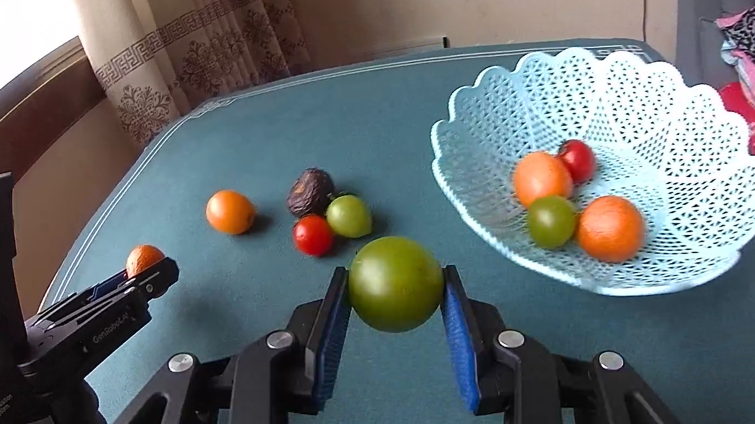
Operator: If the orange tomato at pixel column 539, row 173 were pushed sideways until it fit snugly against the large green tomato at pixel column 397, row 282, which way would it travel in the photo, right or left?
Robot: left
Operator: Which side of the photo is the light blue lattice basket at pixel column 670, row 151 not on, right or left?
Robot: left
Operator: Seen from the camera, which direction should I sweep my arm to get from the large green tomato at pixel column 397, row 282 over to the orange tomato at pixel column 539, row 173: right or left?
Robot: right
